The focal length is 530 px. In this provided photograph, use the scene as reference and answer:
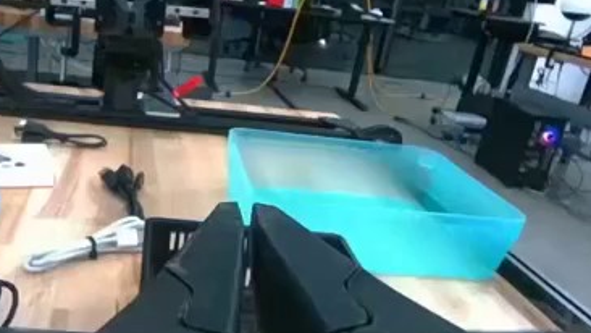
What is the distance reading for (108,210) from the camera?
495 mm

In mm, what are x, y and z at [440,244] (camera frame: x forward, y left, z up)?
(493, -123, -68)

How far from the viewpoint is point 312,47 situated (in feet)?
15.288

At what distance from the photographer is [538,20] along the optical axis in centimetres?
379.0

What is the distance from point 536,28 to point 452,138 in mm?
872

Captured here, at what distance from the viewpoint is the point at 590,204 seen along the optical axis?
3279mm

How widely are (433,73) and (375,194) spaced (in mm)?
4837

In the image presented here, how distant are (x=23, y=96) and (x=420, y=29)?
4823mm

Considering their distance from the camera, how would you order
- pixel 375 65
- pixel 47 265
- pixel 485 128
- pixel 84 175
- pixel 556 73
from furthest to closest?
pixel 375 65
pixel 556 73
pixel 485 128
pixel 84 175
pixel 47 265

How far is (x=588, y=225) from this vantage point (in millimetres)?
2944

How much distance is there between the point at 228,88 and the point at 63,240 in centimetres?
341.8

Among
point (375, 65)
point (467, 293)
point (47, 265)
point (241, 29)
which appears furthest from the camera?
point (375, 65)

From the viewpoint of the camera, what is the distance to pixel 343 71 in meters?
4.796

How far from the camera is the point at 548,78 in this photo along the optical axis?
150.86 inches

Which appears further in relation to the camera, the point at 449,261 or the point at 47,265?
the point at 449,261

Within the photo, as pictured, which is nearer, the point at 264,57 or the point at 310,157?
the point at 310,157

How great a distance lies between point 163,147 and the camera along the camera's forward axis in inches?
26.70

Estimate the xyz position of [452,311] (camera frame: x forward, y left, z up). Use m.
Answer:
(0.464, -0.125, -0.117)

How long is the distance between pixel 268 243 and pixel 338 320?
2.6 centimetres

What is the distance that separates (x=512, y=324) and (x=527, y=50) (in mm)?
3435

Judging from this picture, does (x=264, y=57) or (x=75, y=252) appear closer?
(x=75, y=252)

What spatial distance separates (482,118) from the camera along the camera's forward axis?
3857mm

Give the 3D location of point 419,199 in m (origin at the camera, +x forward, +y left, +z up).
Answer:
(0.651, -0.140, -0.038)
